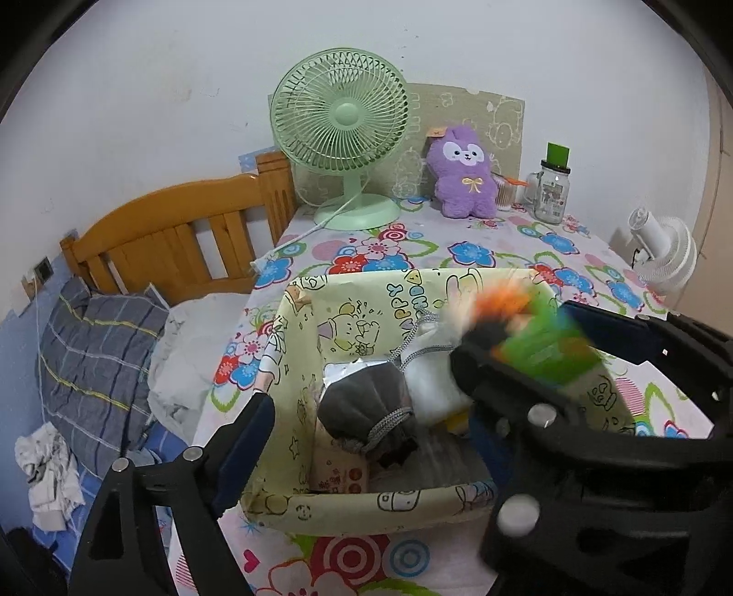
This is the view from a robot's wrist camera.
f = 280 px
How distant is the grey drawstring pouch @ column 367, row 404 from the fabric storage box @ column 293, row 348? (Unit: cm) Somewhere around 5.7 cm.
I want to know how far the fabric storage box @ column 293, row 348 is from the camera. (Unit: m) The fabric storage box @ column 293, row 348 sits about 0.172 m away.
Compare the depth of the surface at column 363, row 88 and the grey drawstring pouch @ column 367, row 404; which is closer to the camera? It's the grey drawstring pouch @ column 367, row 404.
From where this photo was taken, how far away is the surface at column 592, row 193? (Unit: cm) It's roughly 57.5 cm from the lens.
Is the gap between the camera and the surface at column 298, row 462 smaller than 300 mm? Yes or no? yes
